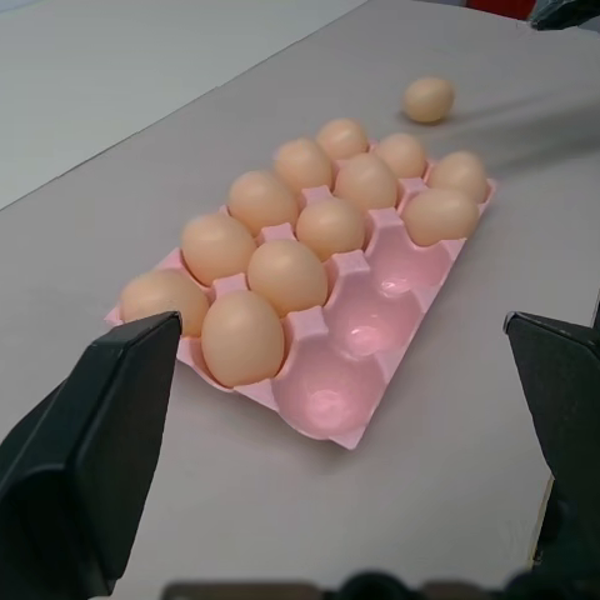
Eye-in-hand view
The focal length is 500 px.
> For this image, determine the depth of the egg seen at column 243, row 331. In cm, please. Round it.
roughly 21 centimeters
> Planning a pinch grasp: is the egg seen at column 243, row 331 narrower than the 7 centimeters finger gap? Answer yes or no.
yes
